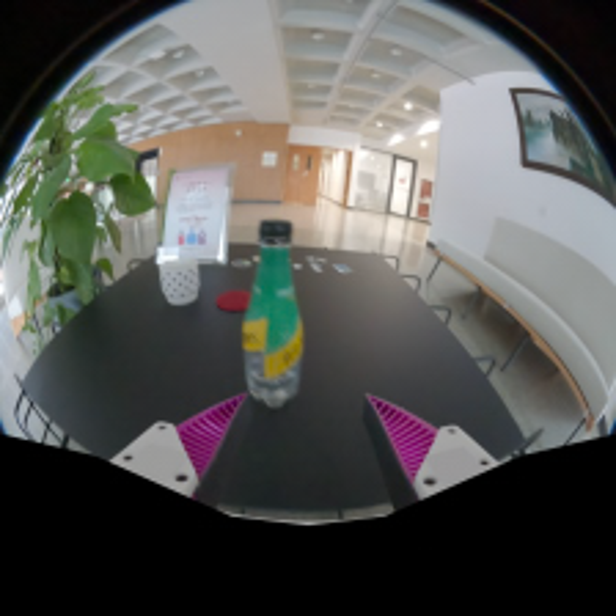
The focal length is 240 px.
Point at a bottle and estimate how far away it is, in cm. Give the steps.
Pixel: (273, 331)
Edge pixels: (246, 313), (298, 313)
Size in the image = 298 - 246 = 52 px
Physical size ≈ 5.0 cm
Depth = focal length * physical size / size in the image = 240 * 5.0 / 52 = 23.1 cm
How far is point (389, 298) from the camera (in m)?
0.606
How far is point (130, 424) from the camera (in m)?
0.199
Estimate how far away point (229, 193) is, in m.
0.663
